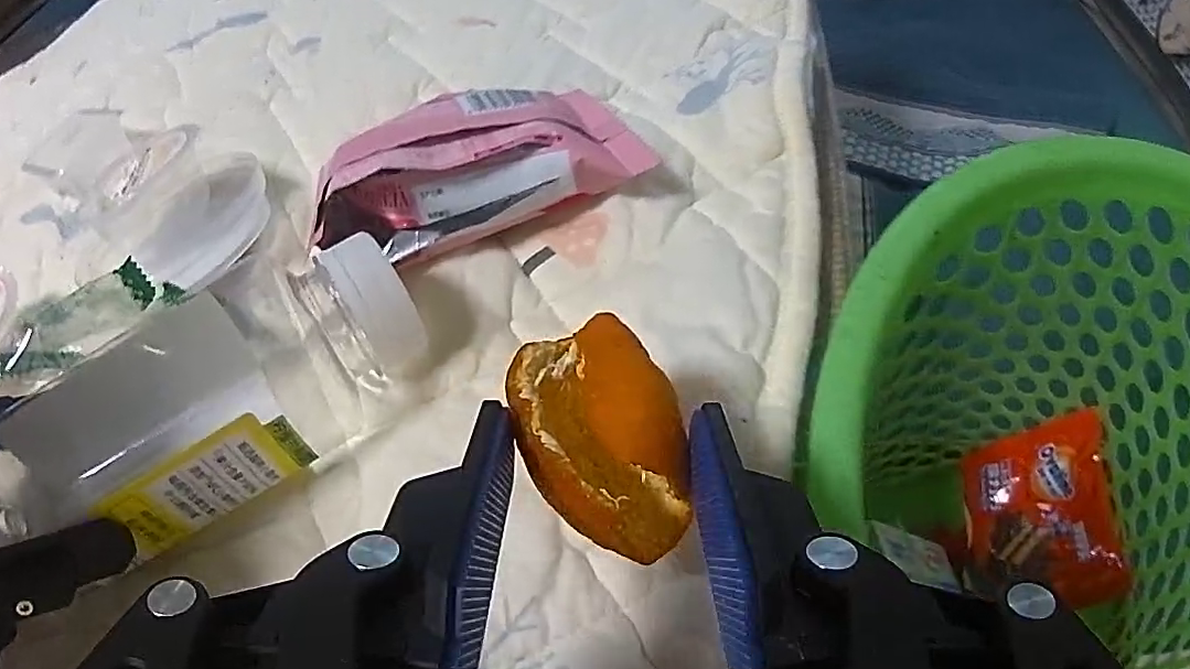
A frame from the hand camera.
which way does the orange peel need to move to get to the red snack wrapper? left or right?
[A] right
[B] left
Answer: A
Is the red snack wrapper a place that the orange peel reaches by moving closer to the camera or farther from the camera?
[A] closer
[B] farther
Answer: B
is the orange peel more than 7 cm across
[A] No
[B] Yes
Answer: A
